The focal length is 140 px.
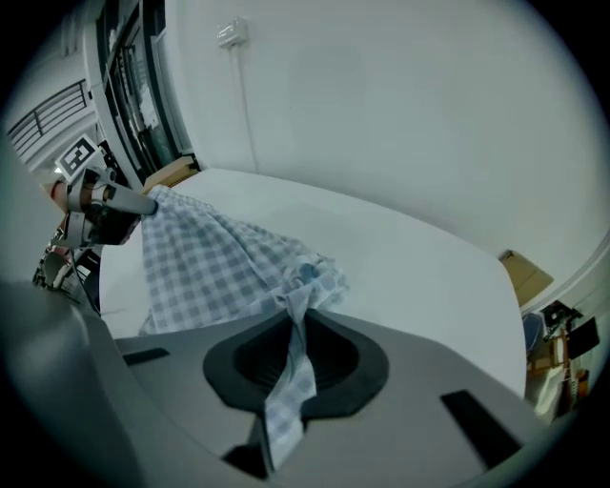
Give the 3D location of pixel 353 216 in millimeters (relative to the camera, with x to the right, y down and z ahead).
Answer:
(106, -49, 291)

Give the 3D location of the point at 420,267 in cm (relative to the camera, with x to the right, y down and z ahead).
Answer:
(19.7, 4.5, 19.8)

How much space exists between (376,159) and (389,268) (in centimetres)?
29.1

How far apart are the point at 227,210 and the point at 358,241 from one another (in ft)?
0.994

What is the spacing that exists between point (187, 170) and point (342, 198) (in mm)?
710

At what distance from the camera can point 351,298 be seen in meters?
0.175

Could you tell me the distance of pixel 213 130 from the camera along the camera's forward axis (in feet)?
1.476

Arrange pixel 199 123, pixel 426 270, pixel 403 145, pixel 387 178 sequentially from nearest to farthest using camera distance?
pixel 426 270
pixel 403 145
pixel 387 178
pixel 199 123

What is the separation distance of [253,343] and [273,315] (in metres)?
0.033

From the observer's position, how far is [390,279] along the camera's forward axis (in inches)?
7.44

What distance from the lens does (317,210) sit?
0.309m

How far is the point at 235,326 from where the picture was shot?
0.245 ft

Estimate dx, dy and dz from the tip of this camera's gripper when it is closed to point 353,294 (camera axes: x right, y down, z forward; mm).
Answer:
(74, 20, 72)

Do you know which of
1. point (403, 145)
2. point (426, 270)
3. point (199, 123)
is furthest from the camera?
point (199, 123)

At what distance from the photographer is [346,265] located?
0.211m

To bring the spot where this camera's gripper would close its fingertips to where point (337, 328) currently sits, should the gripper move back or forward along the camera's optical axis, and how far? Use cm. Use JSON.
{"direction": "back", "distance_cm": 3.1}

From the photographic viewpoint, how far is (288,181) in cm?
41.6

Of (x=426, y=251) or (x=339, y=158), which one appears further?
(x=339, y=158)

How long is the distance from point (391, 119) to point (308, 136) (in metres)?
0.222

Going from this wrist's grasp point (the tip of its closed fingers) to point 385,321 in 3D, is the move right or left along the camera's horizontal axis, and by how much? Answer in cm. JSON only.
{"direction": "right", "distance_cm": 11.0}

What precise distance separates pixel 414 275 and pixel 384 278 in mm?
54

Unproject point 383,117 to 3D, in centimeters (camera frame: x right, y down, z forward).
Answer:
(19.1, -28.8, 25.1)

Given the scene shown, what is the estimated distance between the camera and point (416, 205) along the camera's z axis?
0.358m

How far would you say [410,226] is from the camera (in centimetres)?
26.6

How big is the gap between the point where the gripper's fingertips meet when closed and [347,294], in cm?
10.0

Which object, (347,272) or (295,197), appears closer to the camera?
(347,272)

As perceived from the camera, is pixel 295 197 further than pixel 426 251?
Yes
